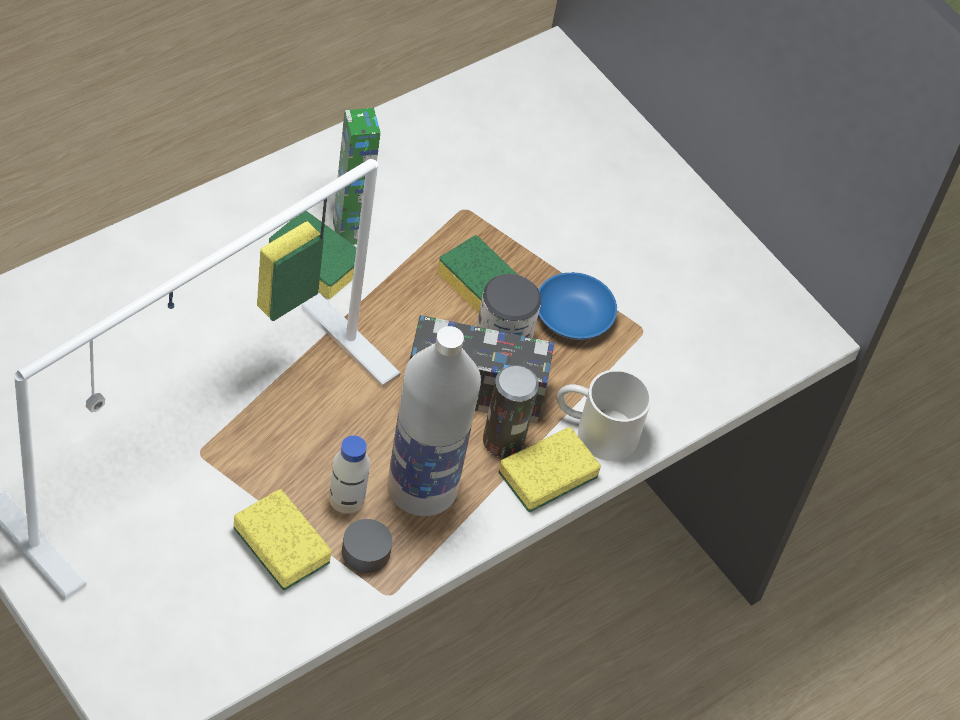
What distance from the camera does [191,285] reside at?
2.824 meters

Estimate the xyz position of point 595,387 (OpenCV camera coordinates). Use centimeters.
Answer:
(14.4, 3.4, 272.3)

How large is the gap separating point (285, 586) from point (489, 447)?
32.4cm

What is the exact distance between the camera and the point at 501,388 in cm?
262.3

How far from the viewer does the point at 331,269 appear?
111.20 inches

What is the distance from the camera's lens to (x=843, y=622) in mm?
3449

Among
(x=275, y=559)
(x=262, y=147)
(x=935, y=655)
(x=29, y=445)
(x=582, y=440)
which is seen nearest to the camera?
(x=29, y=445)

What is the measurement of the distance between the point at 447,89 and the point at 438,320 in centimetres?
48.6

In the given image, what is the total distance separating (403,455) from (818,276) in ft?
2.209

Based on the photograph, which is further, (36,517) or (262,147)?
(262,147)

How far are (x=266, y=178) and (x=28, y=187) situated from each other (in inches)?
37.60

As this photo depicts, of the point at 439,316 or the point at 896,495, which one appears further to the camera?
the point at 896,495

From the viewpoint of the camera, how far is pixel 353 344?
2785 mm

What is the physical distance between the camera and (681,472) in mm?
3448

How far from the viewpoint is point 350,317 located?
2.748m

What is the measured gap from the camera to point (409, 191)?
2962mm

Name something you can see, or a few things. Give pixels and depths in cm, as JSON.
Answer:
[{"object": "bottle", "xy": [350, 476], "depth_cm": 258.4}, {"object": "can", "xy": [510, 411], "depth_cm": 263.8}]

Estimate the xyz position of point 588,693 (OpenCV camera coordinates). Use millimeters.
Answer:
(166, 509, 3320)
